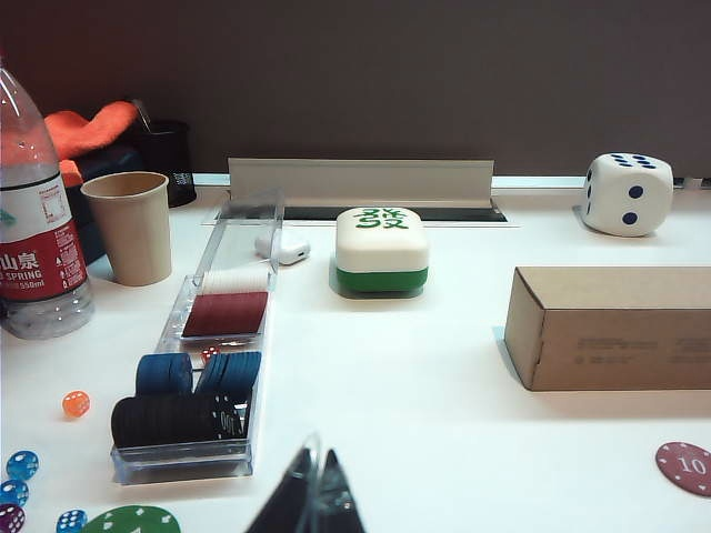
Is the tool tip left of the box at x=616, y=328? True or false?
True

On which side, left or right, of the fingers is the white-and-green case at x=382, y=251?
Right

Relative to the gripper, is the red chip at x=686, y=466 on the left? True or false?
False

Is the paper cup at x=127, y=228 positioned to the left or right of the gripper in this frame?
Left

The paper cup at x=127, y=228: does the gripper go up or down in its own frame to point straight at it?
Down

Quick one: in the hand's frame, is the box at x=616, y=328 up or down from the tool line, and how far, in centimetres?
Down: 12.0 centimetres

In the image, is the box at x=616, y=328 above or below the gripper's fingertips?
Above

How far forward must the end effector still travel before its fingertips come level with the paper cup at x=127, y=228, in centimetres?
About 34.7 centimetres

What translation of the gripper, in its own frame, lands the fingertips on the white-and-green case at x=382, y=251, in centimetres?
Right: 2.2 centimetres / down: 12.4 centimetres / forward: 33.4 centimetres

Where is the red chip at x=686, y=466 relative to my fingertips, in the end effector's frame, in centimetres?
Right: 19.8 centimetres / down: 16.8 centimetres / forward: 14.1 centimetres

